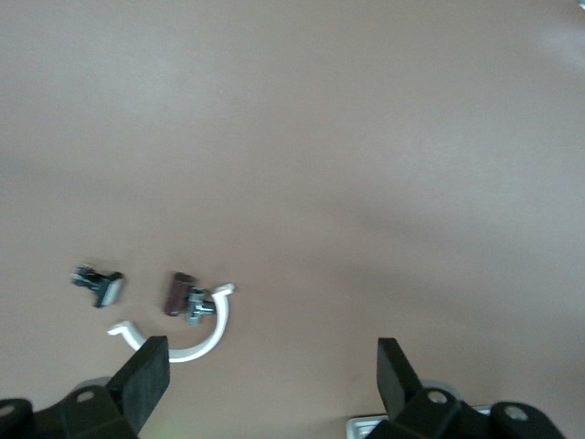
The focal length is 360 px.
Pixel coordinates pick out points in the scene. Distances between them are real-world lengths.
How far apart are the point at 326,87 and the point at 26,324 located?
57.7 cm

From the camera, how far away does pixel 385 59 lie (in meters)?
0.49

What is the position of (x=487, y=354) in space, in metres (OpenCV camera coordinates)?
(0.336, 0.229, 0.613)

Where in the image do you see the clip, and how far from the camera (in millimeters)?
(209, 346), 549 millimeters

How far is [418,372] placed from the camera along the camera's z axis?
2.008 feet

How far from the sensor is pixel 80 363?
56.5 cm

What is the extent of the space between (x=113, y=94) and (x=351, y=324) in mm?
491

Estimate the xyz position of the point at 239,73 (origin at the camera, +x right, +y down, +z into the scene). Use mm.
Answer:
(-77, -204, 481)

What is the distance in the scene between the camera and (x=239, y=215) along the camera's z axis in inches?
20.75

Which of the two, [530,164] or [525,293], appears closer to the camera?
[530,164]

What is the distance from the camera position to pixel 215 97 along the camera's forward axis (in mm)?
487

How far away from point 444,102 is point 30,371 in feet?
2.50

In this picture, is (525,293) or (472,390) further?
(472,390)

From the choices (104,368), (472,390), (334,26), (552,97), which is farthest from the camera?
(472,390)

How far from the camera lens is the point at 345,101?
0.50m

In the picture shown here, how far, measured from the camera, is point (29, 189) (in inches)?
19.61

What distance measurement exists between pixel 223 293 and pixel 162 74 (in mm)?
319

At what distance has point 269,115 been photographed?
0.50 m
